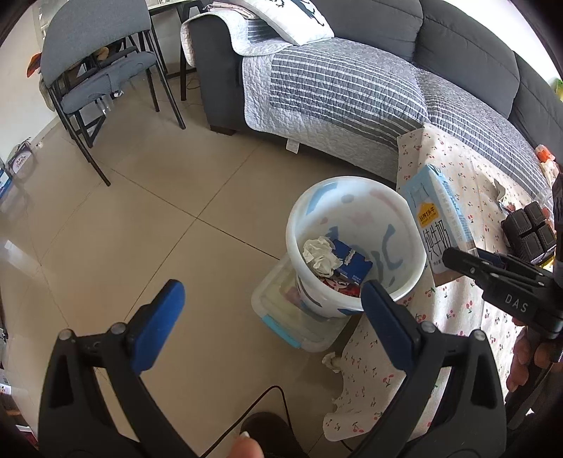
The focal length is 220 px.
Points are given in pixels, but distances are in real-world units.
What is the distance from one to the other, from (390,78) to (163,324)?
0.627 m

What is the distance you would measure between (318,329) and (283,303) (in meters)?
0.081

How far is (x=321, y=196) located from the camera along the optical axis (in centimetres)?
30.1

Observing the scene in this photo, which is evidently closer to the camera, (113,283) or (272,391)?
(272,391)

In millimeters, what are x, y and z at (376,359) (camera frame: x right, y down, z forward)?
(127, 169, 203)

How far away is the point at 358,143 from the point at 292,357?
583mm

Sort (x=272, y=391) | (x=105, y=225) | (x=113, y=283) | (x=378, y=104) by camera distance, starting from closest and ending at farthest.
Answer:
(x=272, y=391)
(x=378, y=104)
(x=113, y=283)
(x=105, y=225)

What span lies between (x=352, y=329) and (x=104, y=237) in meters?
0.813

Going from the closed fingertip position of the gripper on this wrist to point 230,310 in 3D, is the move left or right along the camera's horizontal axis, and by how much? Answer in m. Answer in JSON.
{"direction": "left", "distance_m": 0.102}

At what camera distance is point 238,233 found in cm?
60.0

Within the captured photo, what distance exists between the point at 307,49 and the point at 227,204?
1.753ft

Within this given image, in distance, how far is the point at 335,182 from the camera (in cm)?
29.3

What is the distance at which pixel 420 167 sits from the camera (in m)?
0.320

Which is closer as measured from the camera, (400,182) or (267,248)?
(400,182)

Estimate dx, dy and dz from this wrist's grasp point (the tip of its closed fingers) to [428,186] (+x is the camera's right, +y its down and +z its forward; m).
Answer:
(0.155, -0.070, 0.043)

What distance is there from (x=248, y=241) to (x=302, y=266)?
0.373 m

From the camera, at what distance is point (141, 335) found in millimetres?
61

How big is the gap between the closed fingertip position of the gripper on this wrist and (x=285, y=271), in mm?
287

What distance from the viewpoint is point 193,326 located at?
462 millimetres

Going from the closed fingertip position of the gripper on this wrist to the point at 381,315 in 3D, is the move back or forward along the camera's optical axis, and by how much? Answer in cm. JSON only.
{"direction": "back", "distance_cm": 5.0}

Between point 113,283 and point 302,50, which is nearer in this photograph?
point 302,50

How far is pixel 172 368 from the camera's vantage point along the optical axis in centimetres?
40.0

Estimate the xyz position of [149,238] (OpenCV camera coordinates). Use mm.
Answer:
(-380, 51, 591)

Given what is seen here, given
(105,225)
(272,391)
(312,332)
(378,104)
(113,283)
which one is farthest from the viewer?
(105,225)

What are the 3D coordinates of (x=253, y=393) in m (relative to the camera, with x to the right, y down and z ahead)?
(-0.043, 0.393, 0.380)

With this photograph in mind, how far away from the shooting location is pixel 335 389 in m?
0.378

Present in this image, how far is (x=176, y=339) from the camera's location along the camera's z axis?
1.447 feet
